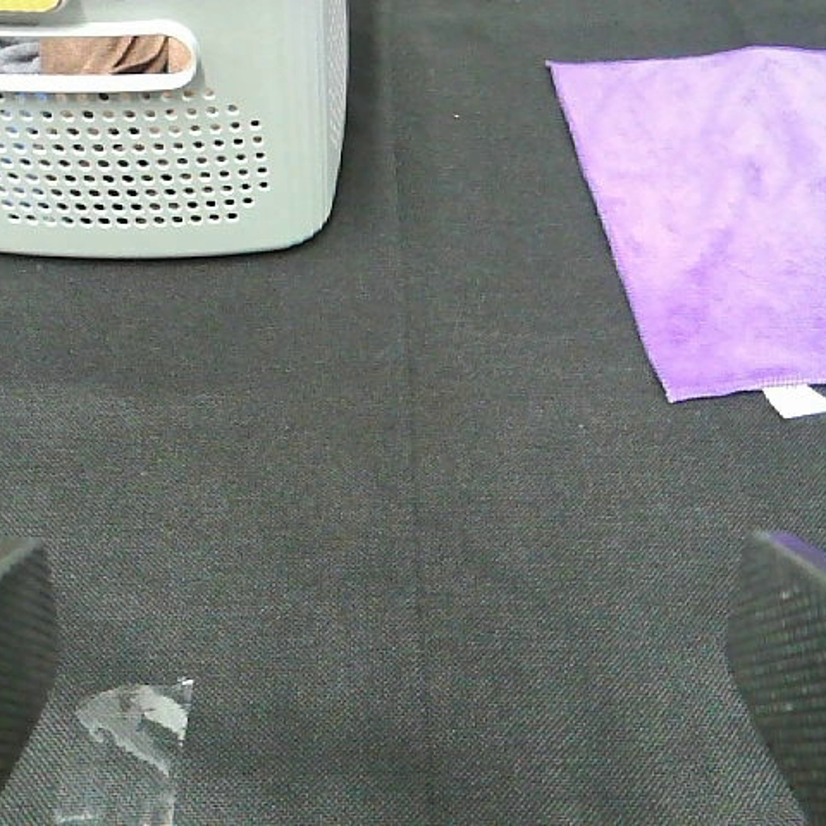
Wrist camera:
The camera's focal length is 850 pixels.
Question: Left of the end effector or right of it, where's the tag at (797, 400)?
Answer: It's right for the tag at (797, 400).

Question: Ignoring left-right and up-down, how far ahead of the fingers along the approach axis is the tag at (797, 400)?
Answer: Approximately 11.4 in.

